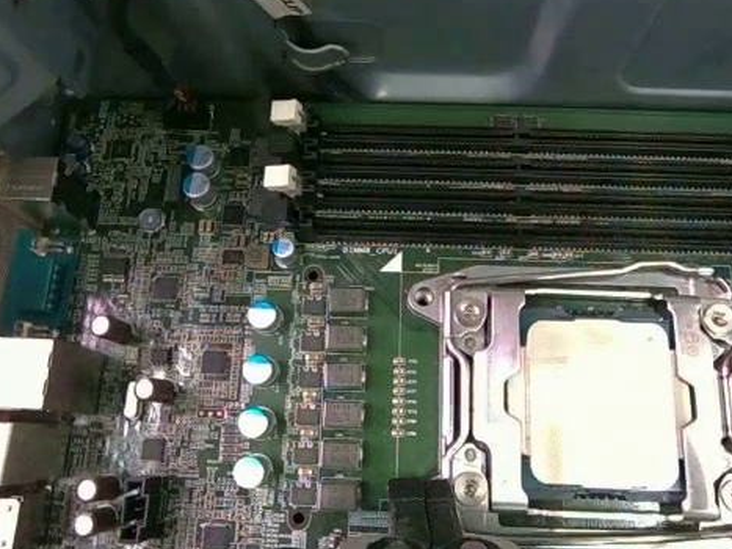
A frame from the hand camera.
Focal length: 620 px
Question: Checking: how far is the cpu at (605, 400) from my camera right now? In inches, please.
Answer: Looks like 6.4 in.

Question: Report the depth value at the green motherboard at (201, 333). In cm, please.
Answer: The depth is 17.9 cm.

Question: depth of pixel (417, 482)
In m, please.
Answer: Around 0.152 m.

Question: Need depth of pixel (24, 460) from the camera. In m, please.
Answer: Looks like 0.152 m.

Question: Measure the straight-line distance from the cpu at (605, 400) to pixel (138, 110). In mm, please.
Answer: I'd say 164 mm.

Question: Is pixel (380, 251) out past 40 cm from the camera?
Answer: No

